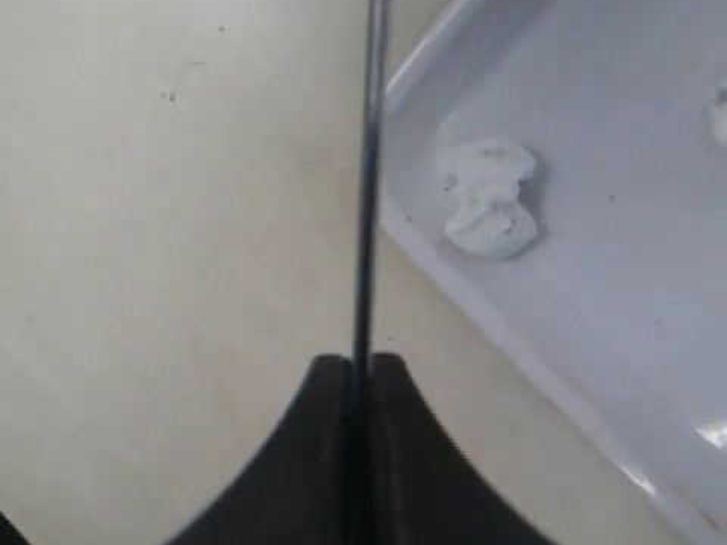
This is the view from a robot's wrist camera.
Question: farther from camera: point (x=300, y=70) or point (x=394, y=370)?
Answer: point (x=300, y=70)

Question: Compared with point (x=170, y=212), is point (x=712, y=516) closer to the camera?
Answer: yes

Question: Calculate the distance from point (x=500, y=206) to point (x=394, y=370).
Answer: 104mm

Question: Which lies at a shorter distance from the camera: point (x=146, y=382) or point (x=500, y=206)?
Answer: point (x=500, y=206)

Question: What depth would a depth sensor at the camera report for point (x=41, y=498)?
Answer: 333mm

